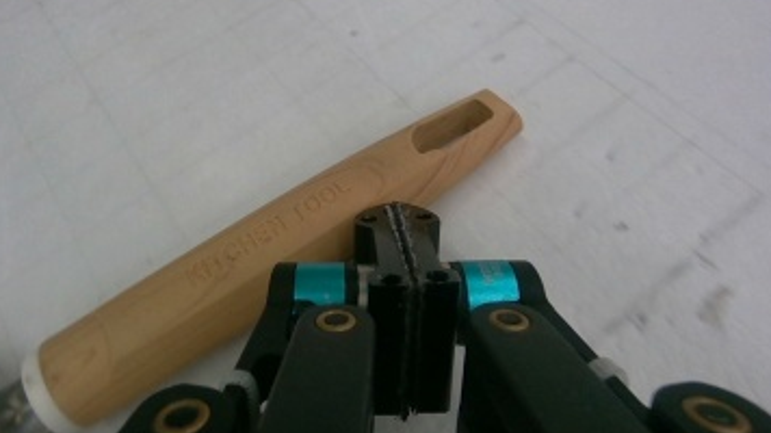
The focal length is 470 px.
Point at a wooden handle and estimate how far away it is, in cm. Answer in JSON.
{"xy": [107, 360], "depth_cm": 9.6}
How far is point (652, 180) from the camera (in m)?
0.116
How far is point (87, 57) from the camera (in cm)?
15.2
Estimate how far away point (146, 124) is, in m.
0.138
